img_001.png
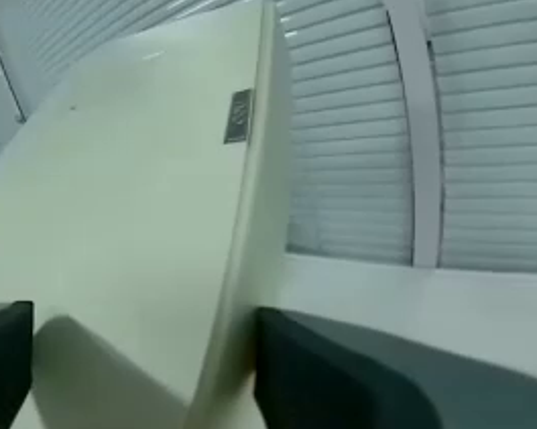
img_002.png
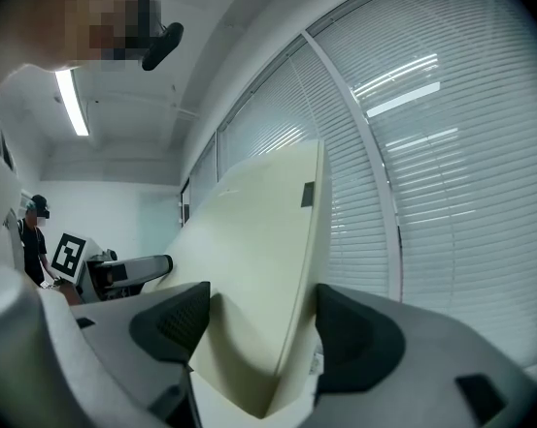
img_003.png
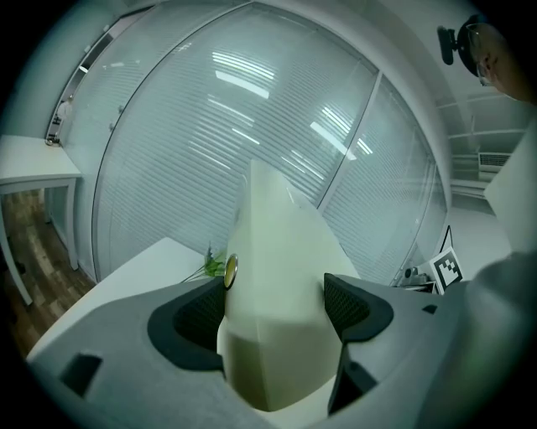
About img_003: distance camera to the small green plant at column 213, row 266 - 379mm
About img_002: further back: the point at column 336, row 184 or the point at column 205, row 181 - The point at column 205, row 181
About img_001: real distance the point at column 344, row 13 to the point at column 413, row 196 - 257mm
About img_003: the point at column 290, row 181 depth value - 518mm
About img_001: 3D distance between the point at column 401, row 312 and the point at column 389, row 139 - 218mm
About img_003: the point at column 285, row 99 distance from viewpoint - 439mm
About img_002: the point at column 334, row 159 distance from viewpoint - 496mm
